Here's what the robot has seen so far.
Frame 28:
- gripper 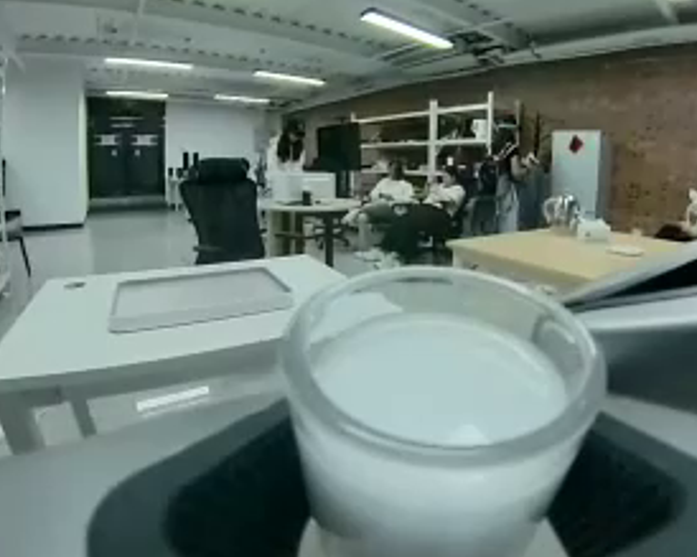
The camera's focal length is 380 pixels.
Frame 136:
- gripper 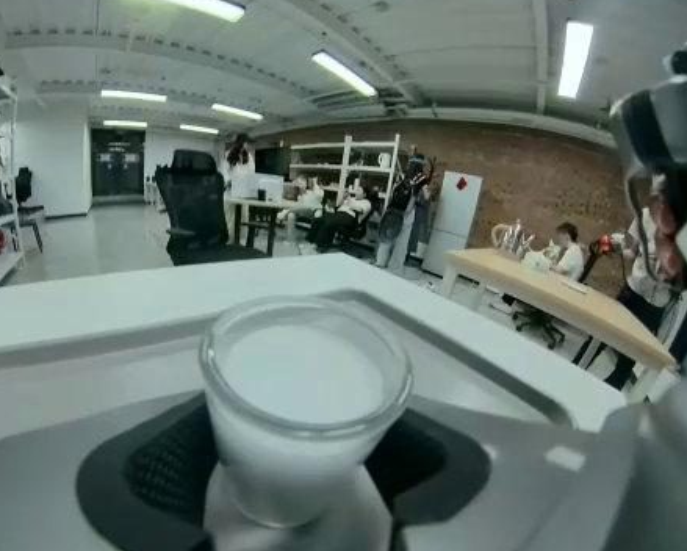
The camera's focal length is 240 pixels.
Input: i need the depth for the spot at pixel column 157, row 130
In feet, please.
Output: about 12.8 feet
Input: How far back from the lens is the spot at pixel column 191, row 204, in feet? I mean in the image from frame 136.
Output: about 3.8 feet
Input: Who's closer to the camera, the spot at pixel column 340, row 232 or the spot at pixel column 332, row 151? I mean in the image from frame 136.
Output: the spot at pixel column 340, row 232
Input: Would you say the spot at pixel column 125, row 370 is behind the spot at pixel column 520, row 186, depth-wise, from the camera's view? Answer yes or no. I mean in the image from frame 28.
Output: no
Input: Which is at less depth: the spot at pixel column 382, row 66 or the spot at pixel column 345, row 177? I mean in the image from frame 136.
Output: the spot at pixel column 382, row 66
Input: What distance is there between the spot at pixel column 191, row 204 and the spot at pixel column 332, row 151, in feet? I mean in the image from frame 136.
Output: about 11.5 feet
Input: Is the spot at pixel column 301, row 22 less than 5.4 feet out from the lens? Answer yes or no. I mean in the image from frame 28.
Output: no
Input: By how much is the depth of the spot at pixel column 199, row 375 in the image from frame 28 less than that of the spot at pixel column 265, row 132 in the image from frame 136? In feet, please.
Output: 14.0 feet
